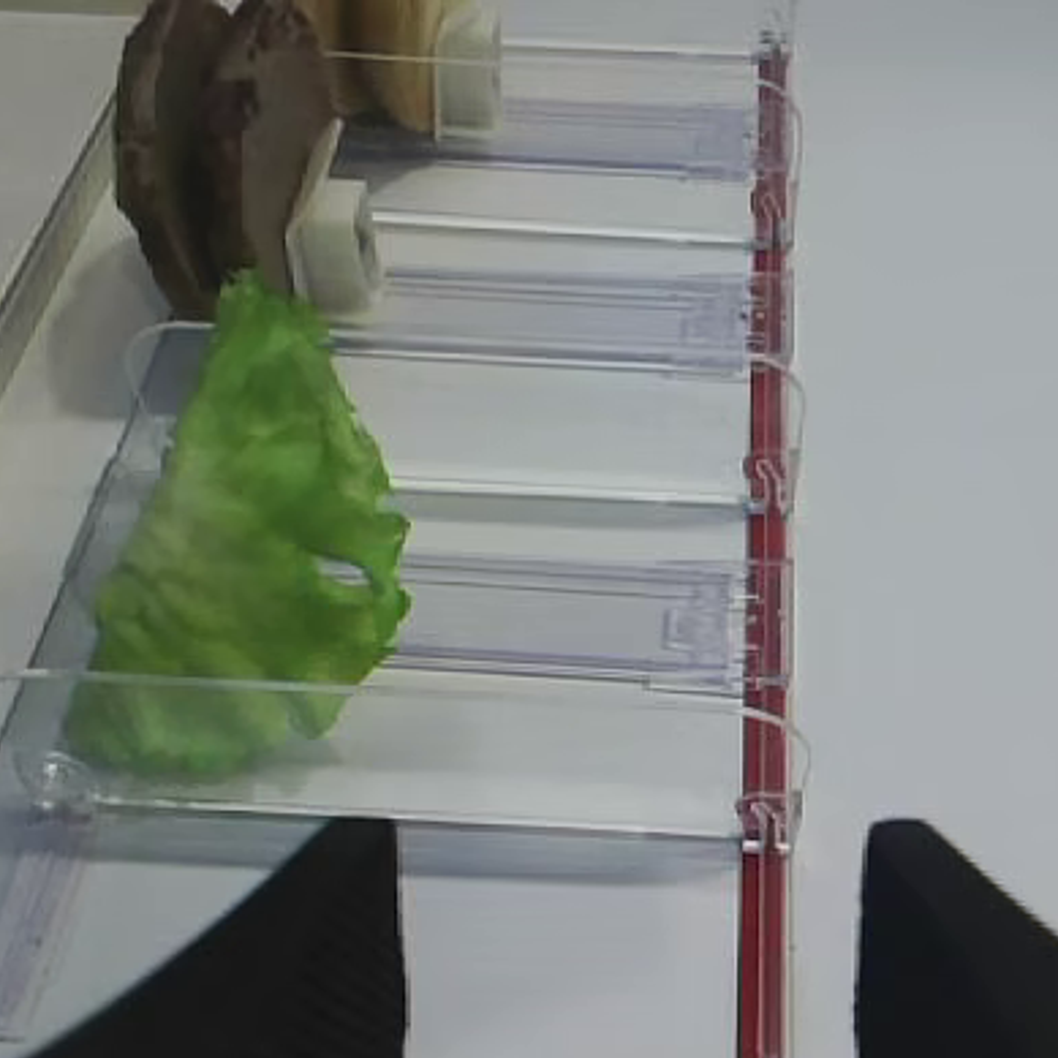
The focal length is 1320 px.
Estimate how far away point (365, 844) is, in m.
0.110
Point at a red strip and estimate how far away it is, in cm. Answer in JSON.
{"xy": [768, 928], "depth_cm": 29.9}
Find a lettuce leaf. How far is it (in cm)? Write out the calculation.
Pixel: (240, 558)
Opposite edges: (148, 506), (407, 614)
Span in the image = sqrt((407 - 148)**2 + (614 - 506)**2) = 281 px
Physical span ~ 6.3 cm
Depth = focal length * physical span / span in the image = 1320 * 6.3 / 281 = 29.6 cm
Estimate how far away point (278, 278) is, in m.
0.373
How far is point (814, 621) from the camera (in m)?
0.352
